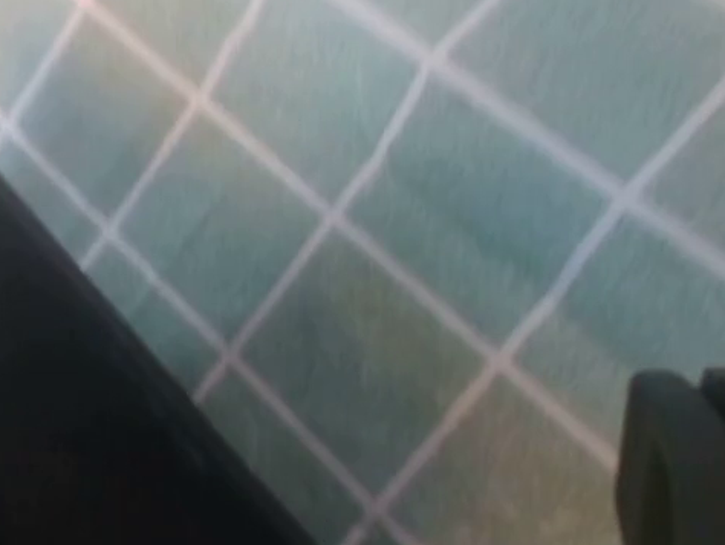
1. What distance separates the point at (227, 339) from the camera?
approx. 0.247 meters
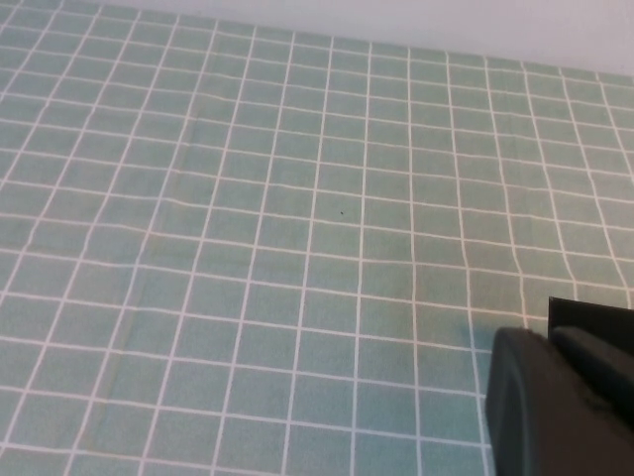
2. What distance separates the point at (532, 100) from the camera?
approx. 0.690 meters
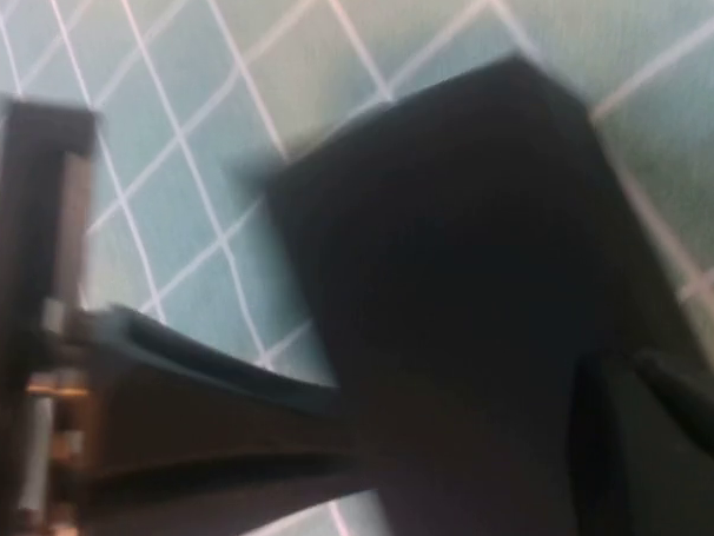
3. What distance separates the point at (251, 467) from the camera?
approx. 0.160 meters
